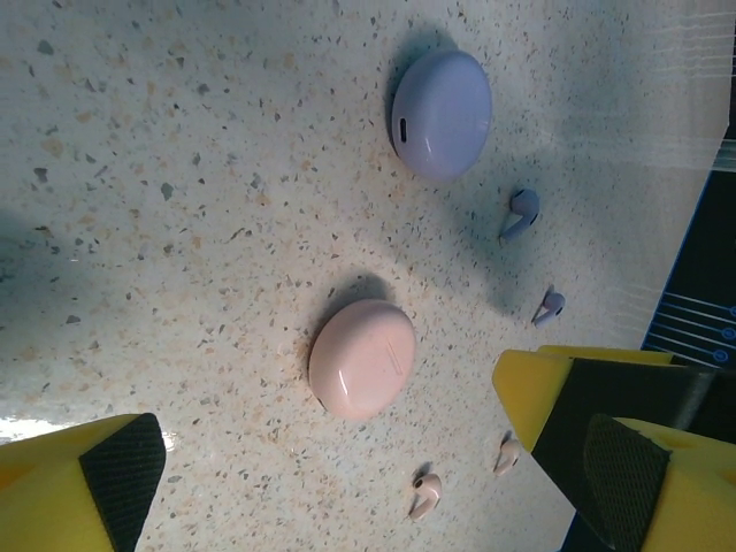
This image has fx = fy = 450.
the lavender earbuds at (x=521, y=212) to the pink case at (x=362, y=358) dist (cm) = 14.2
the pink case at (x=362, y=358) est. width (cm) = 4.7
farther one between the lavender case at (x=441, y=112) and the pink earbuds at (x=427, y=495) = pink earbuds
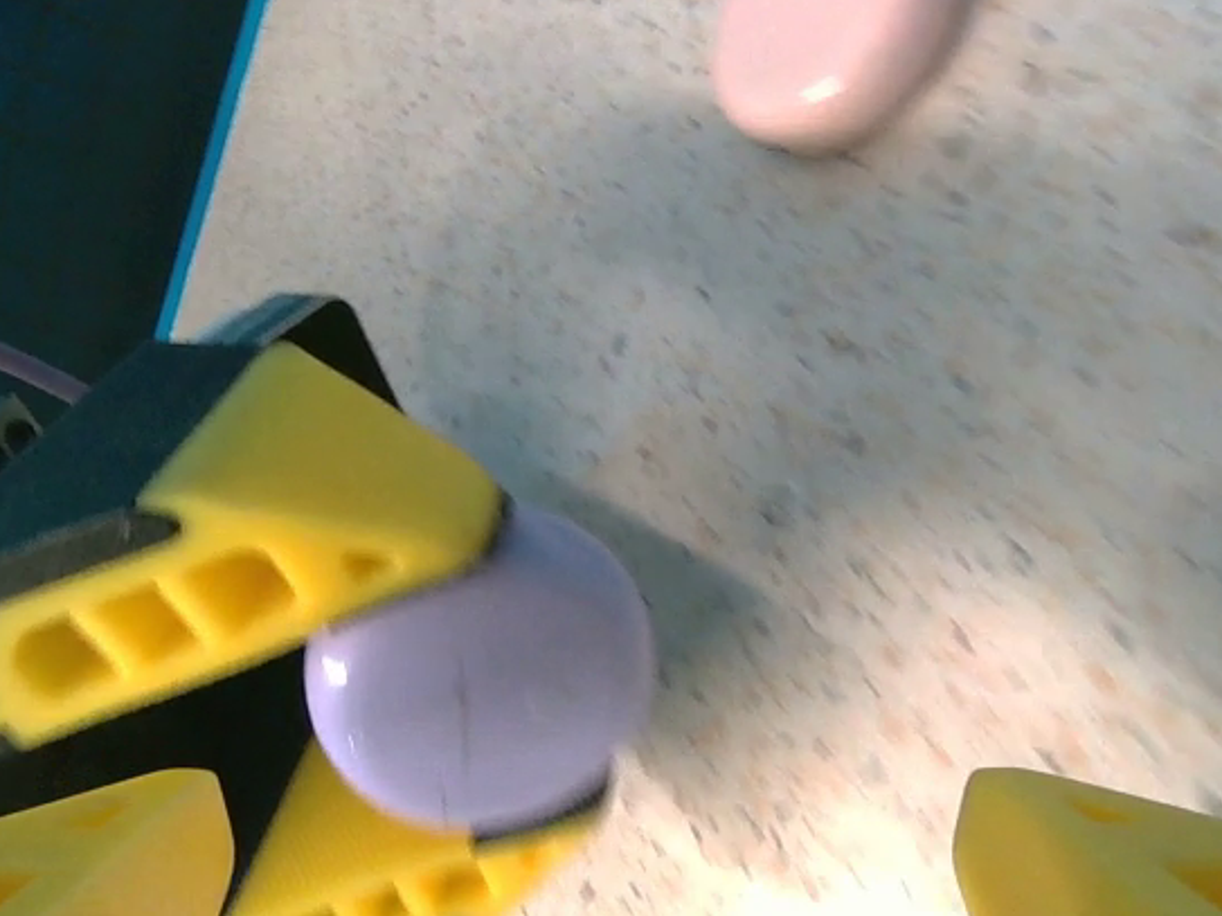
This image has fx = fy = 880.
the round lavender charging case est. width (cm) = 4.7
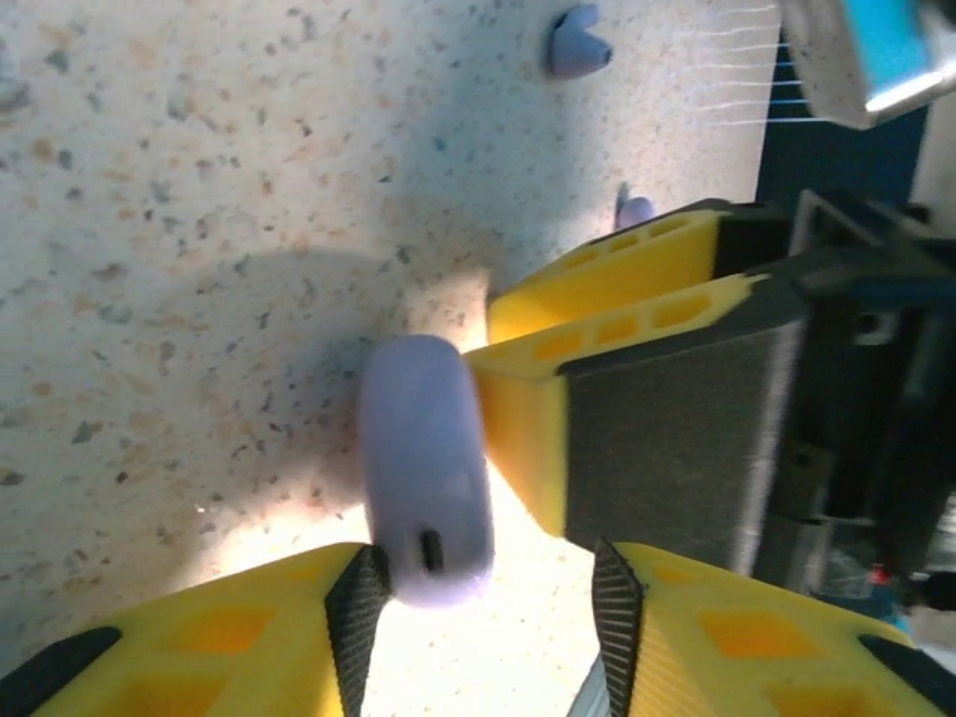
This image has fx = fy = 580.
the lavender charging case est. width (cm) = 2.1
